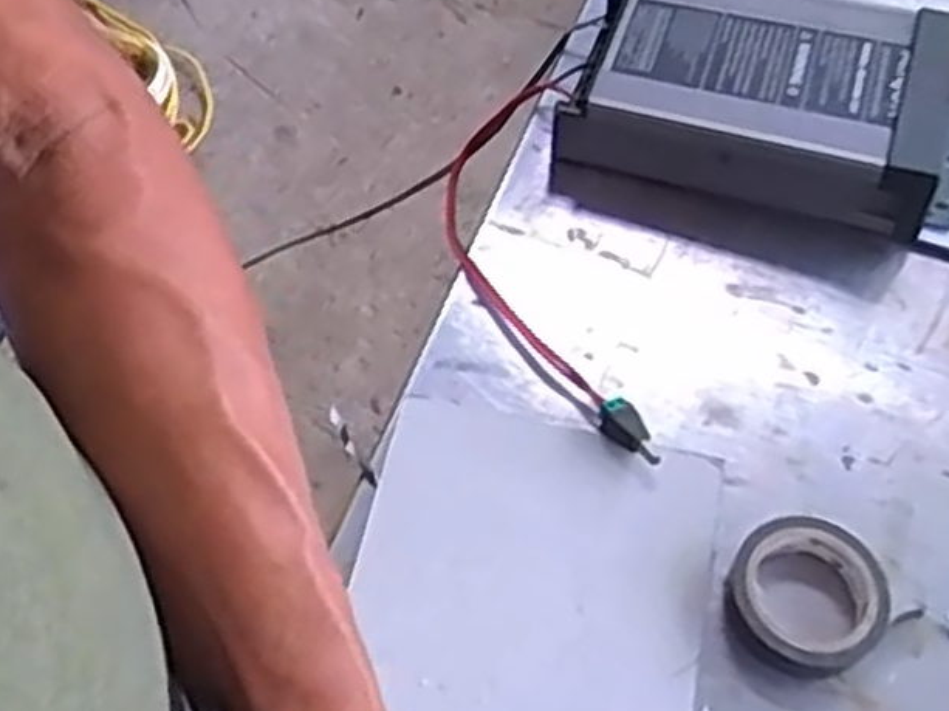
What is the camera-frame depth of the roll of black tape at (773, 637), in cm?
43.9
